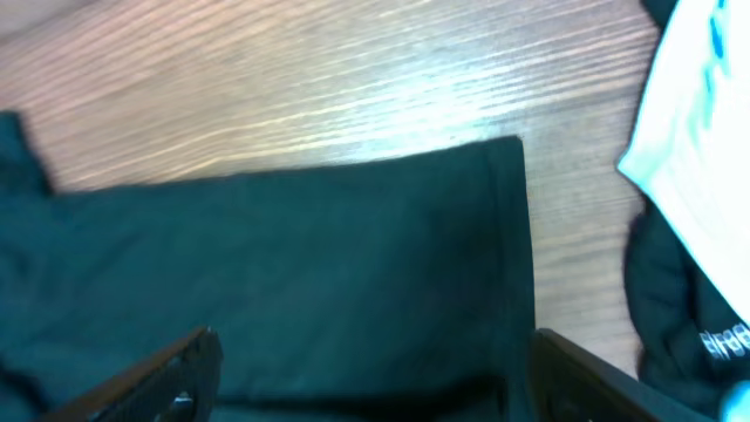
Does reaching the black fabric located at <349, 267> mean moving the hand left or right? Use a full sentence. To bring the tool in line with the black fabric located at <349, 267>, nudge it left.
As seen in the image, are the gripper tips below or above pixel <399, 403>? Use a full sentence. The gripper tips appear above pixel <399, 403> in the image.
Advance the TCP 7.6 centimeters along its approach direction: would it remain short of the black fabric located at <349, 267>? Yes.
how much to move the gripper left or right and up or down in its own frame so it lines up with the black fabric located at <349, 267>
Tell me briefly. You'd move 1.6 centimeters left and 7.8 centimeters down.
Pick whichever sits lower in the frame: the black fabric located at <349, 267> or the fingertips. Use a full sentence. The fingertips are lower in the frame.
